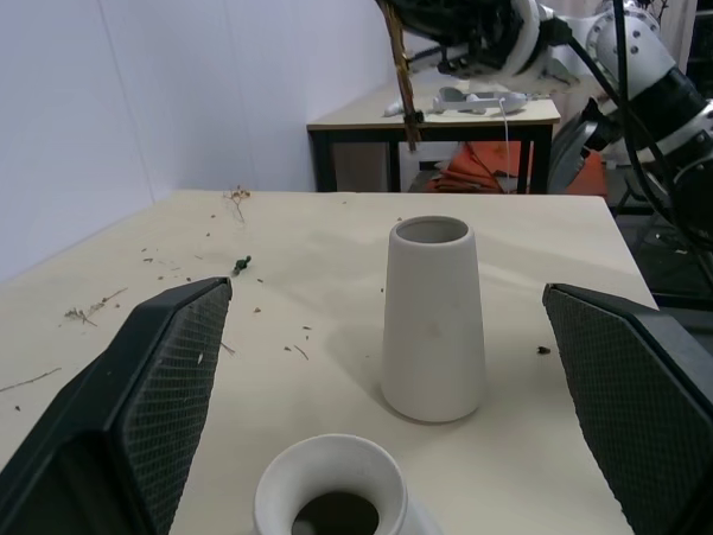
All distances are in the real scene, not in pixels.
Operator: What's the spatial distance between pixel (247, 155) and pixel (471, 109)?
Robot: 25.6 in
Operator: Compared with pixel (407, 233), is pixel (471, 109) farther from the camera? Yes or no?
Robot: yes
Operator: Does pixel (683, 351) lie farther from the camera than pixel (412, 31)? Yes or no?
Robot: no
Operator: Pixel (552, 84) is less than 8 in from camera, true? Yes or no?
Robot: no
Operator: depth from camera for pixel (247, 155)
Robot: 40.7 in
